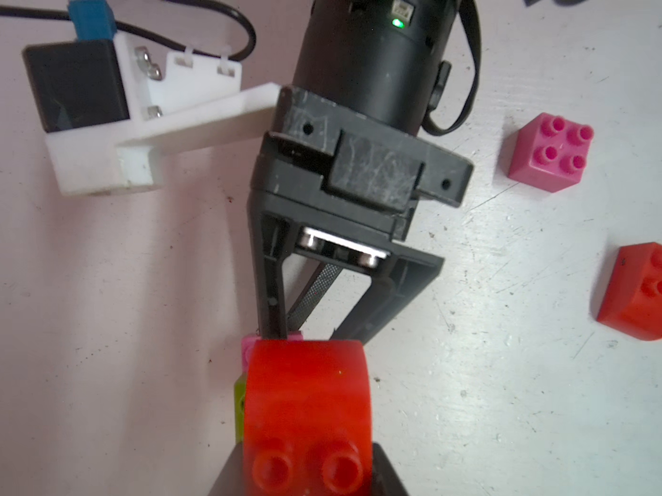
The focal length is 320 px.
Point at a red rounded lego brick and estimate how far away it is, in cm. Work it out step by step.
Location: (307, 410)
Edge pixels: (242, 451), (373, 452)
Apparent size = sqrt((373 - 242)**2 + (452 - 451)**2) = 131 px
True size ~ 3.0 cm
Distance = focal length * true size / apparent size = 320 * 3.0 / 131 = 7.3 cm
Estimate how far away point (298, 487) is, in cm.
7.3
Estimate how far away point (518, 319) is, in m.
0.197
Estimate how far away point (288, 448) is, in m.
0.073
